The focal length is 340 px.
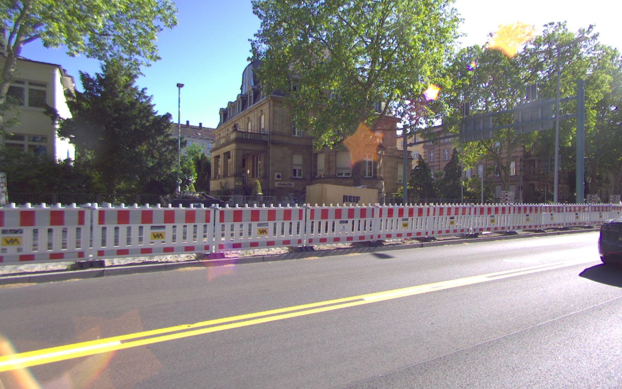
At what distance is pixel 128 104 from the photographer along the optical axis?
20.8m

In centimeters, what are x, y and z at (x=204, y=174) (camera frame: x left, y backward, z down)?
(1491, -4791, -271)

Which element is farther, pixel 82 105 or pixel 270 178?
pixel 270 178

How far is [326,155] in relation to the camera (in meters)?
33.4

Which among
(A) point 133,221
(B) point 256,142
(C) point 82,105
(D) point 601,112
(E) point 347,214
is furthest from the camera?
(D) point 601,112

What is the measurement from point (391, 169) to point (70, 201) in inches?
1259

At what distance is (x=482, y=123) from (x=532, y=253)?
17115 millimetres

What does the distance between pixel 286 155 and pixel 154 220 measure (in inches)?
1088

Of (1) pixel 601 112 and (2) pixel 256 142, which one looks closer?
(2) pixel 256 142

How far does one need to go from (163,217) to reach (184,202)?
13.2 metres

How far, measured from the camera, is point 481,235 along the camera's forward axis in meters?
11.6

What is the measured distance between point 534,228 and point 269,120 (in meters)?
24.9

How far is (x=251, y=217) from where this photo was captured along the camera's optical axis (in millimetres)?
7679

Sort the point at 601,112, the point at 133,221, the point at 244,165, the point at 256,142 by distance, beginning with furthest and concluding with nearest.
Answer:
1. the point at 601,112
2. the point at 244,165
3. the point at 256,142
4. the point at 133,221

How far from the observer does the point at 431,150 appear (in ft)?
230

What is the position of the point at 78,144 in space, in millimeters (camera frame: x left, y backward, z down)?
(13862, -20458, -2887)

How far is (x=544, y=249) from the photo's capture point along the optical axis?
31.4ft

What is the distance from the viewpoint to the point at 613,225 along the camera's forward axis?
273 inches

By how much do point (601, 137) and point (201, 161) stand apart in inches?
2369

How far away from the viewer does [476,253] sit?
28.5 feet

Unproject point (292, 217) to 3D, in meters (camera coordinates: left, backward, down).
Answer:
(0.44, -8.17, 0.51)

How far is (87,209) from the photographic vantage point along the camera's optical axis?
17.6 metres

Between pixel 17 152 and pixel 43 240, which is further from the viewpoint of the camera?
pixel 17 152
